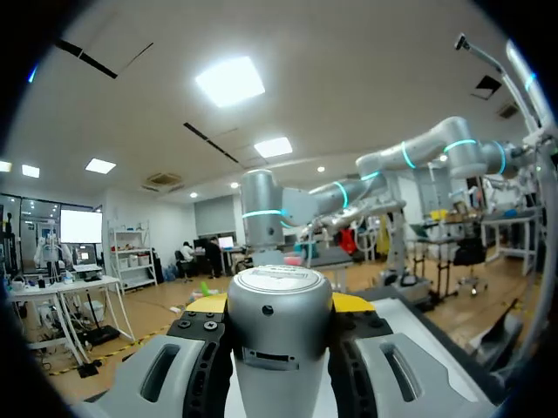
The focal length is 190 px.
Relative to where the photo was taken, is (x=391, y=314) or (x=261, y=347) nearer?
(x=261, y=347)

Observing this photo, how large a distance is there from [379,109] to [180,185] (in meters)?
4.805

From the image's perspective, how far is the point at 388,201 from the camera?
70.45 inches

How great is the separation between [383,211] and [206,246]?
194.18 inches

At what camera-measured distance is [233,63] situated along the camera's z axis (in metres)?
1.213

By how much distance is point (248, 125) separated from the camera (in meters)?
2.462

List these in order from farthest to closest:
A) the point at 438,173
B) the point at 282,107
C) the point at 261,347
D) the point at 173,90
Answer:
the point at 438,173 → the point at 282,107 → the point at 173,90 → the point at 261,347

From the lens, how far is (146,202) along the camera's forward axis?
4215 millimetres

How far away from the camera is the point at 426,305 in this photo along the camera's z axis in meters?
1.379

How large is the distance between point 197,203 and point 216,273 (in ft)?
8.026

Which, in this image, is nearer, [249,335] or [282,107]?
[249,335]

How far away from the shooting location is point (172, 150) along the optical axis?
8.505 feet

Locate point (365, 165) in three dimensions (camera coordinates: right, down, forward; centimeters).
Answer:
(31.8, -19.2, 64.7)

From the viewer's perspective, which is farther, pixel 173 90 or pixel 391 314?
pixel 173 90

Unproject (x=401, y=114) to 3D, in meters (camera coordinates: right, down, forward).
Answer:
(1.942, -1.665, 2.244)

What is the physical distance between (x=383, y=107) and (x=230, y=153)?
2.768 m

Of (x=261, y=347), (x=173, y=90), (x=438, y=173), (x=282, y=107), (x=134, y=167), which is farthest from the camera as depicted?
(x=438, y=173)

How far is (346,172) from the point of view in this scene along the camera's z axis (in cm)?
501.7

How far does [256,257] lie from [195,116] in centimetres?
232.4

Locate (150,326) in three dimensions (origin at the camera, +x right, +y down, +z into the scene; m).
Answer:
(-1.708, 1.435, 1.581)

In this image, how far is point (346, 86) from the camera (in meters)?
1.770

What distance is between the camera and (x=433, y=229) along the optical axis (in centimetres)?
341.7

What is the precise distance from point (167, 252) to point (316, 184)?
492.3cm
